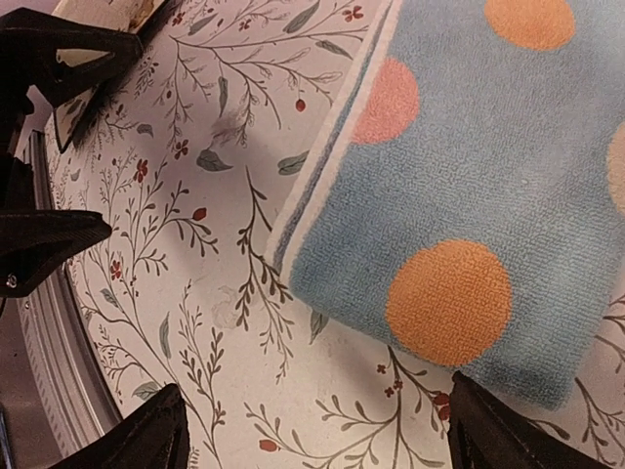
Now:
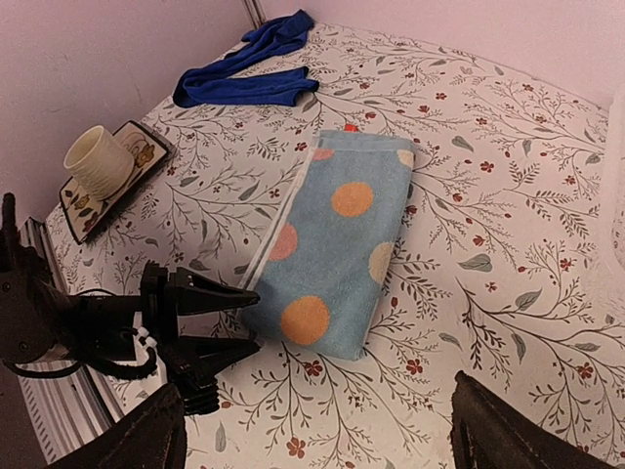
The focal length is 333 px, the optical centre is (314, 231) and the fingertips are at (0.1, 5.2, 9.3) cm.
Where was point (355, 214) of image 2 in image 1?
[548, 45]
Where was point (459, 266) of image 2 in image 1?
out of view
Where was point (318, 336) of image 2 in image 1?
[484, 349]
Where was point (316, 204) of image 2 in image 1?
[455, 20]
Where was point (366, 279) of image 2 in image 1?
[605, 211]
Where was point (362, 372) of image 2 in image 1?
[553, 422]
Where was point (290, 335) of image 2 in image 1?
[411, 340]
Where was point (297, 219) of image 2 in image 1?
[414, 50]
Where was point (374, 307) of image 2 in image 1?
[615, 284]
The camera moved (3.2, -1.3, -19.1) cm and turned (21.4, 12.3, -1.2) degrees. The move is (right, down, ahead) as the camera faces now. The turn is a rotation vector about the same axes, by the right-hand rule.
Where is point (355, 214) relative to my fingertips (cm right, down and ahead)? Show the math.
In image 1: (548, 45)
Lens distortion: too large to triangulate
Depth by eye ≈ 33.2 cm
Right of the camera = (x − centre x) × depth / focal length = (355 − 314) × 33.2 / 333 = 4.1 cm
Down from the camera = (y − centre y) × depth / focal length = (214 − 231) × 33.2 / 333 = -1.7 cm
Offset = (right, down, depth) − fingertips = (4.1, -1.7, 33.2) − (0.1, 5.2, 9.3) = (4.0, -6.9, 23.9) cm
Between the fingers? no
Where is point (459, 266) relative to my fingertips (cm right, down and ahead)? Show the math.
In image 1: out of view, so can't triangulate
Depth by eye ≈ 29.5 cm
Right of the camera ≈ 13.8 cm
Down from the camera ≈ 3.3 cm
Offset = (right, down, depth) − fingertips = (13.8, 3.3, 29.5) − (0.1, 5.2, 9.3) = (13.7, -1.9, 20.2) cm
Between the fingers? no
